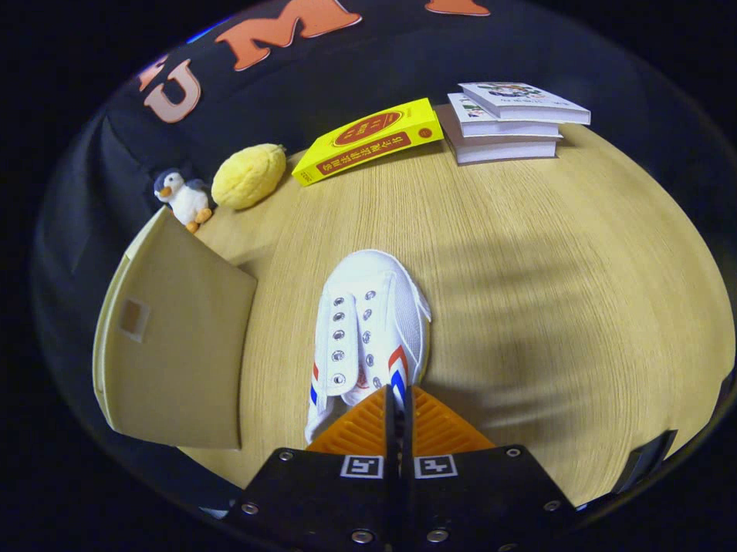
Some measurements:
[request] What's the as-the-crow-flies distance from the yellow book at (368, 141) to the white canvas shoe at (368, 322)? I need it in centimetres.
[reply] 32.8 cm
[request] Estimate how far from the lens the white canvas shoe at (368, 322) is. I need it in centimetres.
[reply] 17.5 cm
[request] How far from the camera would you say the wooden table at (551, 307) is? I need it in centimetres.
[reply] 16.4 cm
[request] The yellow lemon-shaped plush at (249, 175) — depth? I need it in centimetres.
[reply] 41.6 cm
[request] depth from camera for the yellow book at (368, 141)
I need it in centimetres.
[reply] 34.6 cm
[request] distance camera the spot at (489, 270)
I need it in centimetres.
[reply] 20.8 cm
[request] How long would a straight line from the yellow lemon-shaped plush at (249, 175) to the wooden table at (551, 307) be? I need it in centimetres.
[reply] 52.0 cm
